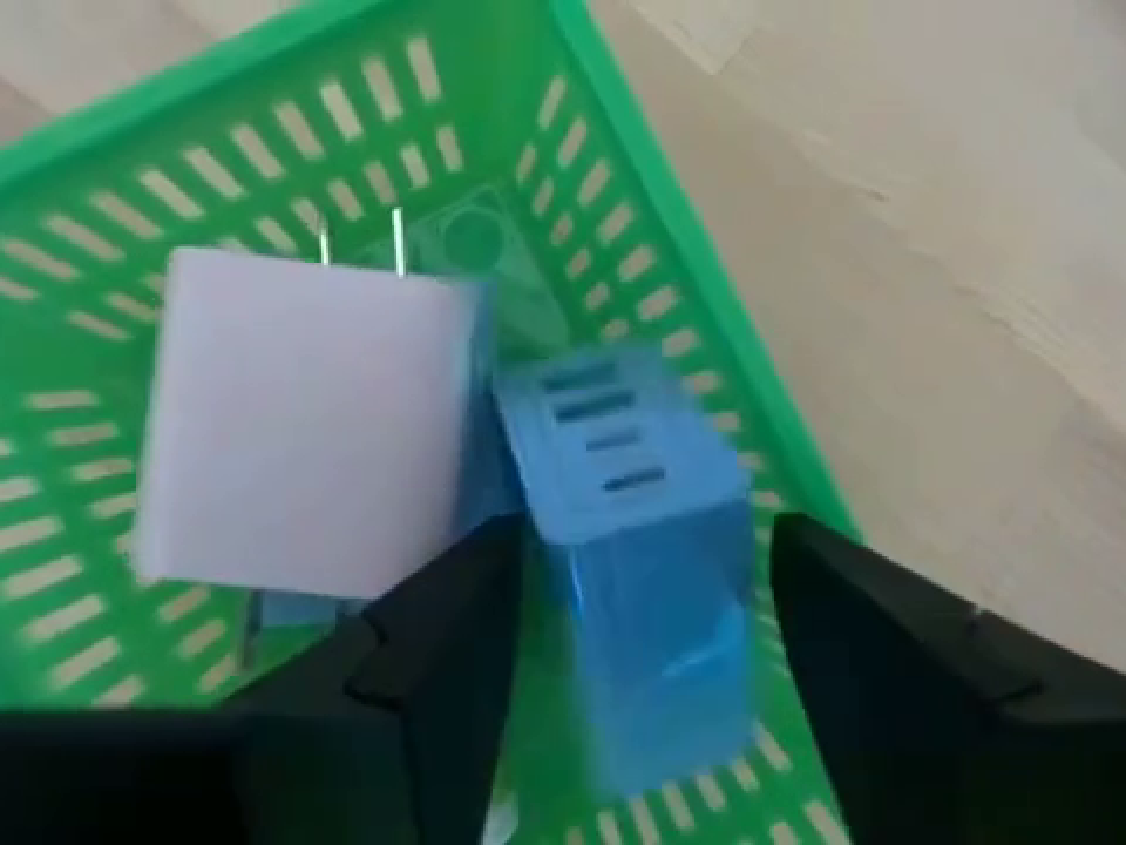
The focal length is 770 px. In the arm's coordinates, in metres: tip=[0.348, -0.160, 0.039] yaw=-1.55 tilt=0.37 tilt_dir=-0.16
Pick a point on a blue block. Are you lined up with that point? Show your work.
Blue block: pixel (629, 564)
Spot straight below the gripper: (657, 547)
Gap right in the picture ≈ -0.006 m
Gap up in the picture ≈ 0.000 m
Picture right, in the arm's axes = (cos(yaw), sin(yaw)) = (cos(-1.55), sin(-1.55)) = (0.021, -1.000)
Picture up, in the arm's axes = (-sin(yaw), cos(yaw)) = (1.000, 0.021)
Move = gap right * picture right + gap up * picture up = -0.006 * (0.021, -1.000) + 0.000 * (1.000, 0.021) = (0.000, 0.006) m
New position = tip + move = (0.348, -0.160) + (0.000, 0.006) = (0.348, -0.154) m
Distance to move = sqrt(0.000^2 + 0.006^2) = 0.006 m
Lined up (within 0.02 m)? 0.006 < 0.02, so yes
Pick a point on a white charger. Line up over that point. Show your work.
White charger: pixel (306, 447)
Spot straight below the gripper: (657, 547)
Gap right in the picture ≈ -0.048 m
Gap up in the picture ≈ 0.014 m
Picture right, in the arm's axes = (cos(yaw), sin(yaw)) = (cos(-1.55), sin(-1.55)) = (0.021, -1.000)
Picture up, in the arm's axes = (-sin(yaw), cos(yaw)) = (1.000, 0.021)
Move = gap right * picture right + gap up * picture up = -0.048 * (0.021, -1.000) + 0.014 * (1.000, 0.021) = (0.013, 0.048) m
New position = tip + move = (0.348, -0.160) + (0.013, 0.048) = (0.361, -0.112) m
Distance to move = sqrt(0.013^2 + 0.048^2) = 0.050 m
Lined up already (within 0.02 m)? 0.050 >= 0.02, so no
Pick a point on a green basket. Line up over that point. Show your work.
Green basket: pixel (634, 191)
Spot straight below the gripper: (657, 547)
Gap right in the picture ≈ -0.004 m
Gap up in the picture ≈ 0.050 m
Picture right, in the arm's axes = (cos(yaw), sin(yaw)) = (cos(-1.55), sin(-1.55)) = (0.021, -1.000)
Picture up, in the arm's axes = (-sin(yaw), cos(yaw)) = (1.000, 0.021)
Move = gap right * picture right + gap up * picture up = -0.004 * (0.021, -1.000) + 0.050 * (1.000, 0.021) = (0.050, 0.005) m
New position = tip + move = (0.348, -0.160) + (0.050, 0.005) = (0.398, -0.155) m
Distance to move = sqrt(0.050^2 + 0.005^2) = 0.050 m
Lined up already (within 0.02 m)? 0.050 >= 0.02, so no
